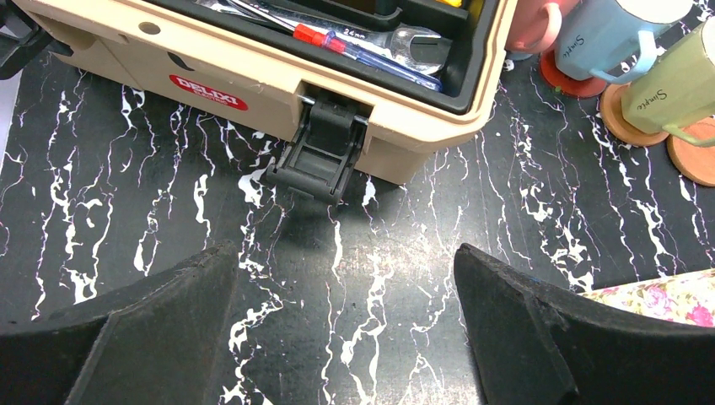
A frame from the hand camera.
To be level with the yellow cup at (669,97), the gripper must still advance 23.9 cm.
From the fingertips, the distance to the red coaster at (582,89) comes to 44.0 cm.
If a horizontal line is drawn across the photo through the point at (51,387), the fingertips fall above it.
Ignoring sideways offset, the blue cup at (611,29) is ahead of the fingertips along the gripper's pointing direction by 28.3 cm.
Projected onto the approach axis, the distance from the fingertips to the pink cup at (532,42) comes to 29.9 cm.
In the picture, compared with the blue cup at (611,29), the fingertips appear lower.
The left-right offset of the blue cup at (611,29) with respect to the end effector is 26.3 cm right.
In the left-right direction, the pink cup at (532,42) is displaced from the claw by 19.6 cm right.
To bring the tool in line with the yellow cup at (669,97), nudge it right.
